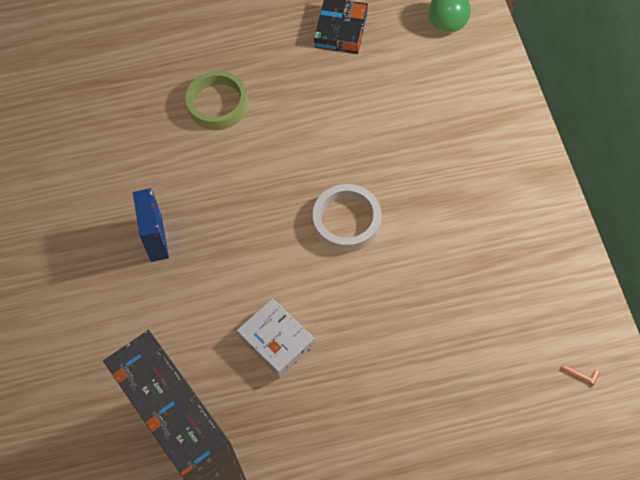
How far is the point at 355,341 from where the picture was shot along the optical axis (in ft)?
4.387

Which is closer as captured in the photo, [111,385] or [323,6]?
[111,385]

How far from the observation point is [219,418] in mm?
1295

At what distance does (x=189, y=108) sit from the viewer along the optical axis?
148.4 centimetres

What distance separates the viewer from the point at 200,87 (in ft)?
4.982

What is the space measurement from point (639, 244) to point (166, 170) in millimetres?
885

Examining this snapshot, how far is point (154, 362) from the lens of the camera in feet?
3.666

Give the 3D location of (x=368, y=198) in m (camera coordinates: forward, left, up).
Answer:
(1.407, -0.070, 0.060)

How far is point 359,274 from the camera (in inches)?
54.37

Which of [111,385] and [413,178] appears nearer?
[111,385]

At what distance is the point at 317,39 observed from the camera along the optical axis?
1536 mm

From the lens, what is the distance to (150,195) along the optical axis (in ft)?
4.428

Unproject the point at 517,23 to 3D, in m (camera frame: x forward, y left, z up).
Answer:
(2.205, -0.444, 0.487)

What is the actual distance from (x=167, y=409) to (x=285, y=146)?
0.521 metres

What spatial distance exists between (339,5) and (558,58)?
0.632m

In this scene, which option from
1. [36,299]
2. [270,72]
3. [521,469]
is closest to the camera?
[521,469]

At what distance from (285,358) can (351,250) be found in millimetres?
193
